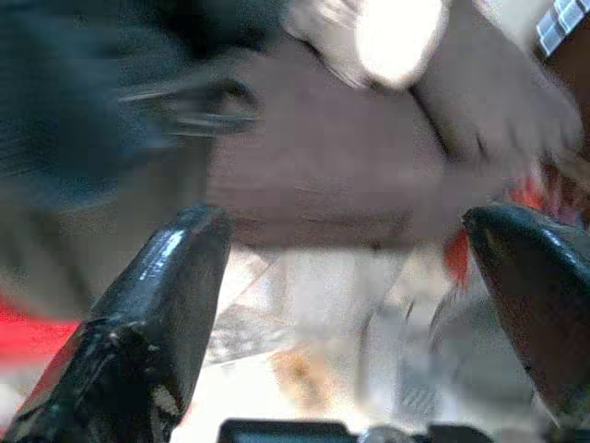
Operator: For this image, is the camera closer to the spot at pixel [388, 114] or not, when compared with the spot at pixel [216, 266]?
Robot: no
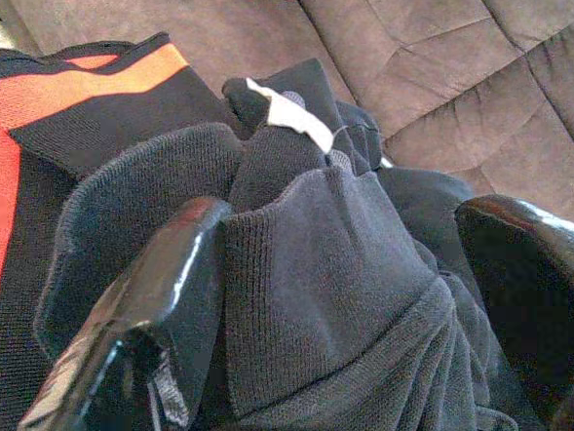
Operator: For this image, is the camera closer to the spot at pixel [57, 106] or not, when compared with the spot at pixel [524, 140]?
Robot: yes
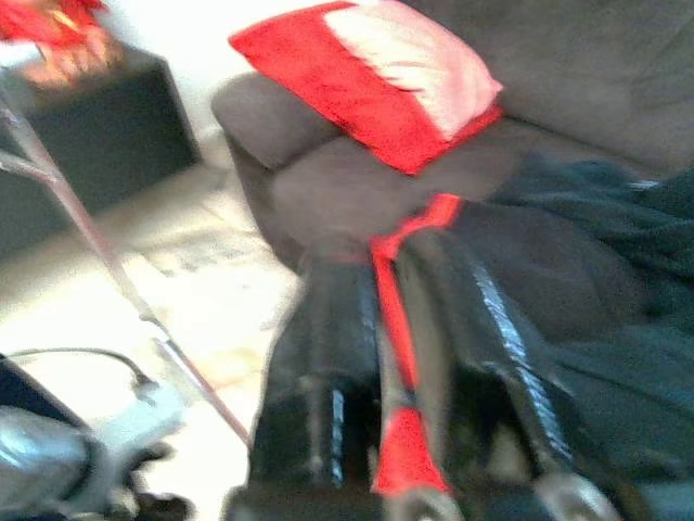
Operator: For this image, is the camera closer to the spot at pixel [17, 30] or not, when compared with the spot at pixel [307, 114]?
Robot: no
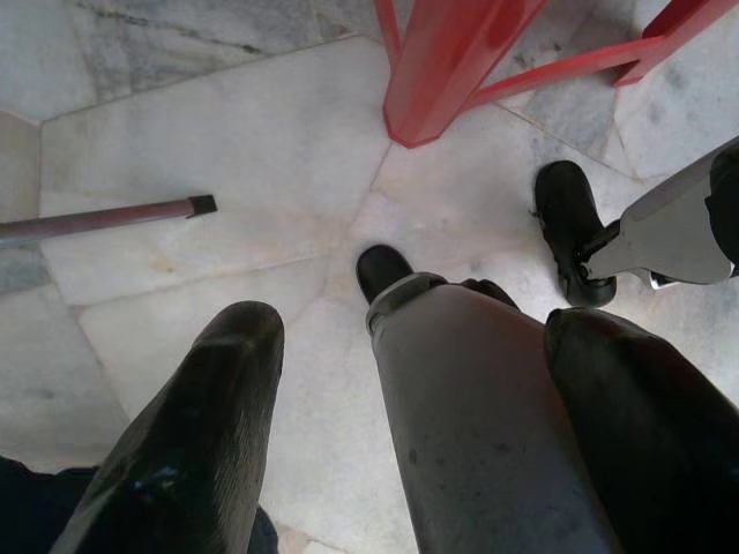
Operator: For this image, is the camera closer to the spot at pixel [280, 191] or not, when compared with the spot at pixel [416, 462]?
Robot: no
